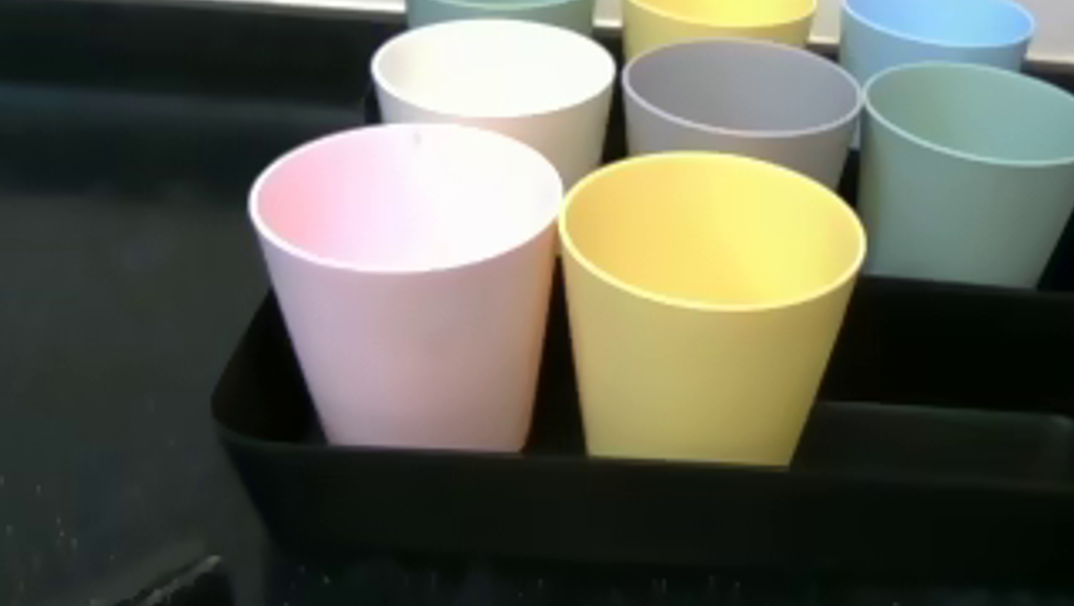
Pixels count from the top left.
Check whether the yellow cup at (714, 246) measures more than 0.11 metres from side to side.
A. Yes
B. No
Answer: B.
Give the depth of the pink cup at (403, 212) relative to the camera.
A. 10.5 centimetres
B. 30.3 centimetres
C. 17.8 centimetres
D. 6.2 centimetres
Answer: B.
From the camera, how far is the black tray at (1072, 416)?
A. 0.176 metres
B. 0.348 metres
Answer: B.
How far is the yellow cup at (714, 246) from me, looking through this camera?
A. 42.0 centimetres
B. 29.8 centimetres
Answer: B.
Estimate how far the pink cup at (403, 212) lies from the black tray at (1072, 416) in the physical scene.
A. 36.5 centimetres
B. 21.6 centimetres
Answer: B.
